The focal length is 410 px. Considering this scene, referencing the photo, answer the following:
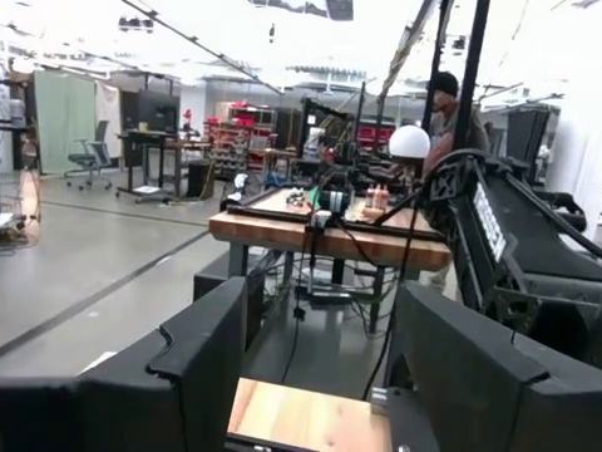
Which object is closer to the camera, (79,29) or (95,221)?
(95,221)

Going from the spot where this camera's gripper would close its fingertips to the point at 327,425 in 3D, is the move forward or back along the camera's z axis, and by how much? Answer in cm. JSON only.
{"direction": "forward", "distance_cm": 31.6}

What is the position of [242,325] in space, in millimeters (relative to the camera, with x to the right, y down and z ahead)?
(-14, 24, 95)

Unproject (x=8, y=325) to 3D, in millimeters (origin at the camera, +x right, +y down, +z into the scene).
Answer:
(-1597, 543, 2153)

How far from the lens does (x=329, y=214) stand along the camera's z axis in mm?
1445

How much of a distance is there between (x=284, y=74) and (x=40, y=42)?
2.950 meters

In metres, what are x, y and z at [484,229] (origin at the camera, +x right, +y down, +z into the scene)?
(0.148, 0.003, 0.329)

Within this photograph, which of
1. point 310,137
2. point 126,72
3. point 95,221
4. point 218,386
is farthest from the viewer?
point 126,72

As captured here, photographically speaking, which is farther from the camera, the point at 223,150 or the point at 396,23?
the point at 223,150

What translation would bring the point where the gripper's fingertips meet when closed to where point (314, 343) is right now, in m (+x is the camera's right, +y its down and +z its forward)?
(0.062, 0.623, 2.116)

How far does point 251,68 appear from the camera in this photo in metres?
5.210

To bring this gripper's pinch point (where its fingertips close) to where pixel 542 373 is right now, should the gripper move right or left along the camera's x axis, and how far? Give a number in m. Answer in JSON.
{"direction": "right", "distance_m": 0.029}

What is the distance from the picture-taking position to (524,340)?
2.89 inches

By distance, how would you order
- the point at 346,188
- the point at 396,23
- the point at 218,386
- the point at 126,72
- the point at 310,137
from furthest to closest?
the point at 126,72, the point at 396,23, the point at 310,137, the point at 346,188, the point at 218,386

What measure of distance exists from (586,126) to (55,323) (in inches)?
204.98

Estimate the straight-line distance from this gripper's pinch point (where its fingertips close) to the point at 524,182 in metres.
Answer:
0.303

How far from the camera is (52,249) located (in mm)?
3351

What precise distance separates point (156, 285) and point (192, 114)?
332.5 centimetres

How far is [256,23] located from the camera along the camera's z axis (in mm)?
5048

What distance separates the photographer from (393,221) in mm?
1519

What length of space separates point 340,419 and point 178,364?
424mm

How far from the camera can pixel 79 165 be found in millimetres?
5193

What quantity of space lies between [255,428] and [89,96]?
19.093 feet

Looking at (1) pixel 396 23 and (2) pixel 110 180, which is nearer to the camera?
(1) pixel 396 23

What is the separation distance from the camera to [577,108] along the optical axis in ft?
14.632

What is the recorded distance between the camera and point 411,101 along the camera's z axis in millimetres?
5009

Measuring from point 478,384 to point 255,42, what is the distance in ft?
18.338
